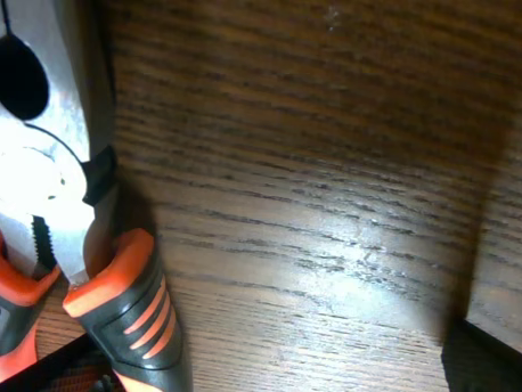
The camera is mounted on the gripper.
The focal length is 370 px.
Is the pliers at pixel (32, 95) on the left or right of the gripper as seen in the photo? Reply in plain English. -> In this image, the pliers at pixel (32, 95) sits on the gripper's left.
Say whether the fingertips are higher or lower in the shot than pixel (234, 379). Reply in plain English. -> The fingertips are higher in the shot.
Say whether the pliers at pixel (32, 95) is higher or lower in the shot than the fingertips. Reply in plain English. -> The pliers at pixel (32, 95) is higher in the shot.
